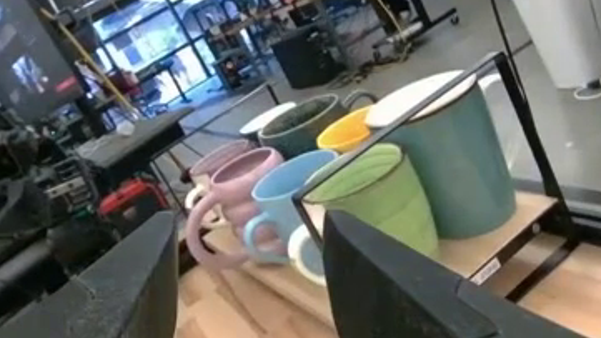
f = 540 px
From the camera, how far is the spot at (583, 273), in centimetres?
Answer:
About 46 centimetres from the camera.
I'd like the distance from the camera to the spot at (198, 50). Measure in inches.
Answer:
I'd estimate 201 inches.
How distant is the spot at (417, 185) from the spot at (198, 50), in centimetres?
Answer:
That's roughly 494 centimetres.
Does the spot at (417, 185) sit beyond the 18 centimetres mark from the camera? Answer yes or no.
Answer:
Yes.
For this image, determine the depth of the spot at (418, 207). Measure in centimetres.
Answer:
Around 42 centimetres.
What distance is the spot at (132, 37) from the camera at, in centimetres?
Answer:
About 496 centimetres.
